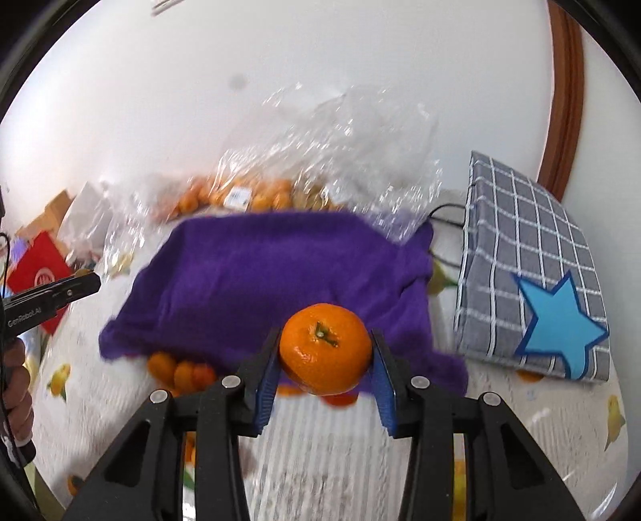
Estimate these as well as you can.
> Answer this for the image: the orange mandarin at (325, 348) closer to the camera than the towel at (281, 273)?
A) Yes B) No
A
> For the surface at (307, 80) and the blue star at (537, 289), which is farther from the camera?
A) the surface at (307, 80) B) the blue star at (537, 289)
A
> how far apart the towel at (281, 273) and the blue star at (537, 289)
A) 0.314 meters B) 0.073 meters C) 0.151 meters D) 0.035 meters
A
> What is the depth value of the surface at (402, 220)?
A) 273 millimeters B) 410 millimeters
A
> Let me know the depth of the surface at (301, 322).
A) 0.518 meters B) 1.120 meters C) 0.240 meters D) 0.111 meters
D
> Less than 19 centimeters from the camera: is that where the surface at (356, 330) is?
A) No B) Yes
B
